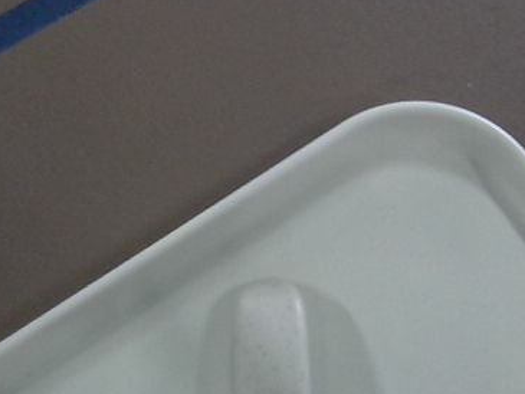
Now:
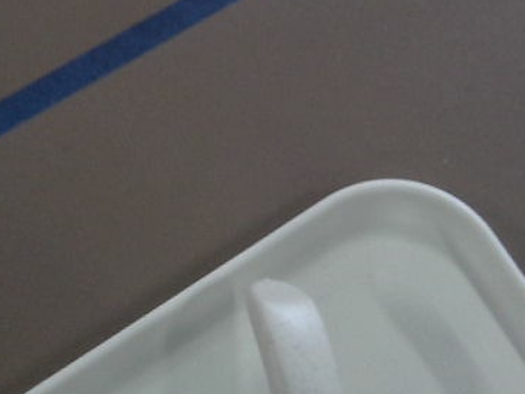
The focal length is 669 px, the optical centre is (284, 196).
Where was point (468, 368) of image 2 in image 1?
[498, 307]
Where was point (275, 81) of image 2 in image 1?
[280, 1]
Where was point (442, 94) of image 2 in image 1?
[464, 12]
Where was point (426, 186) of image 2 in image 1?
[449, 109]
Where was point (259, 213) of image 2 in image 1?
[265, 143]
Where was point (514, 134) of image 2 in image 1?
out of view
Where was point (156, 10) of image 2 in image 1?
out of view
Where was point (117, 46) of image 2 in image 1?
out of view
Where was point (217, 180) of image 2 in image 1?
[219, 108]
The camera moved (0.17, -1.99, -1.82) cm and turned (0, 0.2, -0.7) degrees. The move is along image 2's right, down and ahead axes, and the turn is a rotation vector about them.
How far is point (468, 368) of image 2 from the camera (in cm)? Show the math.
In image 1: (498, 307)
Lens distortion: small
With the camera's turn undone = (498, 307) rotated by (0, -0.2, 0.7) degrees = (494, 309)
Shift in y = 309 - 368 = -59 px
Pixels from centre = 309 - 196 = 113 px
Depth = (focal length * move down - pixels from centre * move ahead) / shift = (669 * (-1.99) - 113 * (-1.82)) / (-59) = (-1331.31 - (-205.66)) / (-59) = -1125.65 / (-59) = 19.1 cm
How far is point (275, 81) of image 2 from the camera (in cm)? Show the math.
In image 1: (280, 1)
Lens distortion: small
With the camera's turn undone = (280, 1) rotated by (0, -0.2, 0.7) degrees = (280, 1)
Shift in y = 1 - 81 = -80 px
Pixels from centre = 1 - 196 = -195 px
Depth = (focal length * move down - pixels from centre * move ahead) / shift = (669 * (-1.99) - (-195) * (-1.82)) / (-80) = (-1331.31 - 354.9) / (-80) = -1686.21 / (-80) = 21.1 cm
